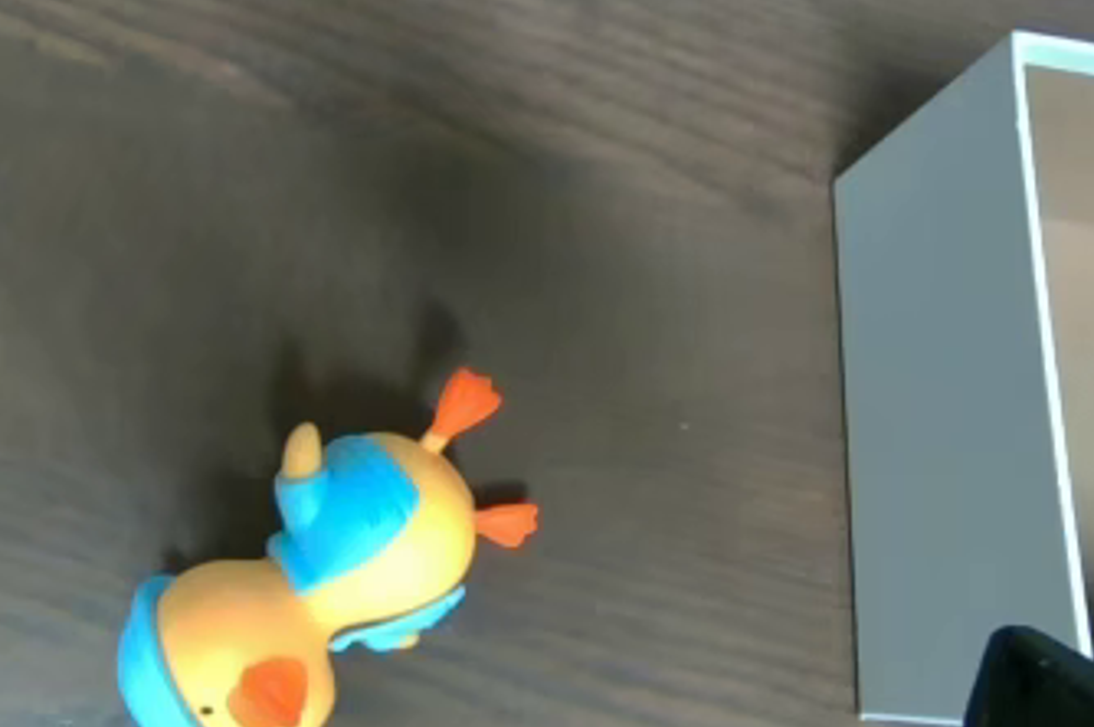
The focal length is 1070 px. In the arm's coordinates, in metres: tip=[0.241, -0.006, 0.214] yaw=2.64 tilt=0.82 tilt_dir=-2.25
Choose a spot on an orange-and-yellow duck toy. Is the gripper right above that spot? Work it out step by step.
Orange-and-yellow duck toy: at (237, 623)
Where the gripper would land: (307, 691)
Offset right in the picture ≈ -0.018 m
Offset up in the picture ≈ 0.016 m
Picture right, in the arm's axes = (cos(yaw), sin(yaw)) = (cos(2.64), sin(2.64)) = (-0.877, 0.481)
Picture up, in the arm's axes = (-sin(yaw), cos(yaw)) = (-0.481, -0.877)
Move = offset right × picture right + offset up × picture up = -0.018 × (-0.877, 0.481) + 0.016 × (-0.481, -0.877) = (0.008, -0.023) m
Goal = tip + move = (0.241, -0.006) + (0.008, -0.023) = (0.249, -0.029) m
Length of the move = √(0.008² + (-0.023)²) = 0.024 m
Lined up (within 0.02 m)? 0.024 ≥ 0.02, so no
